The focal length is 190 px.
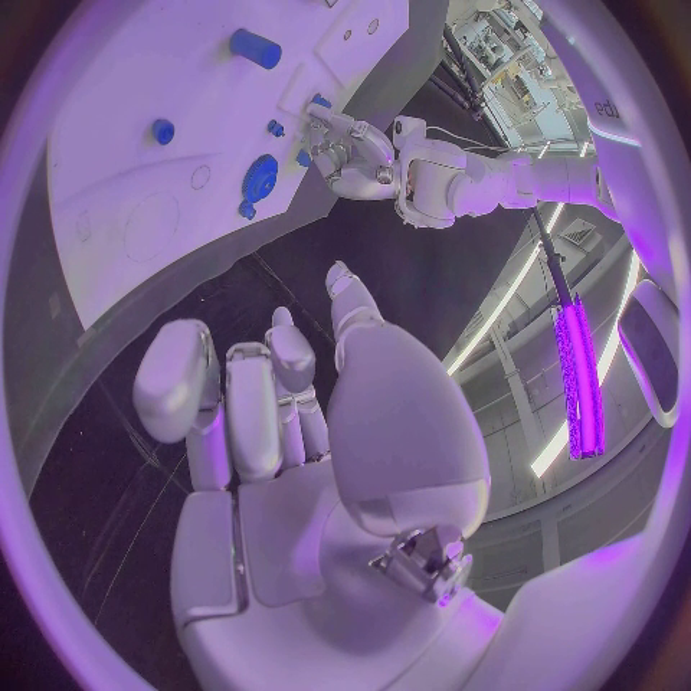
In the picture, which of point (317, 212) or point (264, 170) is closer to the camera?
point (264, 170)

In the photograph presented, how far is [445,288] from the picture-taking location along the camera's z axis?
1096 millimetres

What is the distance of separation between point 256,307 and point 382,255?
674mm

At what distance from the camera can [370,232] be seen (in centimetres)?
93.9

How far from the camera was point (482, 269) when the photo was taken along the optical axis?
1.075 meters

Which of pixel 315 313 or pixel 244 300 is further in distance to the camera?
pixel 315 313

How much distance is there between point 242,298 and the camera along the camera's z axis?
767mm

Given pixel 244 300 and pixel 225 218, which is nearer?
pixel 225 218

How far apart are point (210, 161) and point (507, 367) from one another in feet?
9.463

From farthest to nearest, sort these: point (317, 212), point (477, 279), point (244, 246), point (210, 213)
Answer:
point (477, 279) > point (317, 212) > point (244, 246) > point (210, 213)

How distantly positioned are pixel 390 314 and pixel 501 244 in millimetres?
963

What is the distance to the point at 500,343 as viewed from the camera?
2050mm

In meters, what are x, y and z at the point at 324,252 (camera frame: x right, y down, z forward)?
(-0.071, -0.380, 0.945)

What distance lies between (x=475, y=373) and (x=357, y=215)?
9.056ft

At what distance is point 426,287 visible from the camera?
1080mm

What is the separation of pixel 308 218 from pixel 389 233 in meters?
0.531

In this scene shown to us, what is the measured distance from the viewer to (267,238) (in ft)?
1.392

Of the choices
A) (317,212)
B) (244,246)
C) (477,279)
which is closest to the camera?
(244,246)

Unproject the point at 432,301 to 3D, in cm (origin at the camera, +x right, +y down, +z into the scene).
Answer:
(58.6, -22.0, 111.5)

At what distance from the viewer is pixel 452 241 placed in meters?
0.992

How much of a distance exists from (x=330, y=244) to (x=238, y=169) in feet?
2.603

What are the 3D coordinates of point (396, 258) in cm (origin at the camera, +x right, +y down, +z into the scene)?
(32.1, -38.6, 100.4)

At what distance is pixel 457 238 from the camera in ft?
3.238
